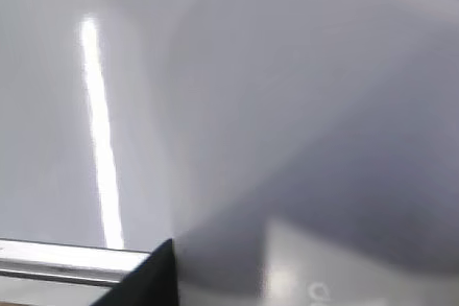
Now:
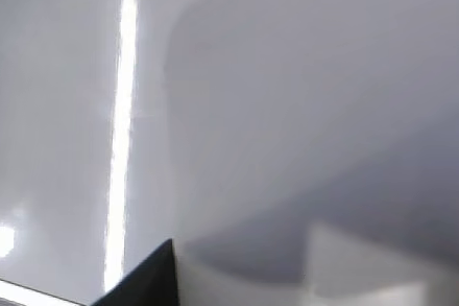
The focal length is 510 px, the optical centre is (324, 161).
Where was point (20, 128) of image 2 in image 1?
out of view
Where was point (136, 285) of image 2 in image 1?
on the gripper
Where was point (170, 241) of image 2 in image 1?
on the gripper
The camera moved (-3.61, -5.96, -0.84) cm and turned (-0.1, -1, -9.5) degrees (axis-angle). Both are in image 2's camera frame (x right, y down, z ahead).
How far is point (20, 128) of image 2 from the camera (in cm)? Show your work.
In image 1: out of view, so can't triangulate
Depth by eye ≈ 23.6 cm
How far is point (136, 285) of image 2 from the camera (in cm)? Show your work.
In image 1: it moves with the camera, so can't triangulate
Depth by eye ≈ 9.4 cm
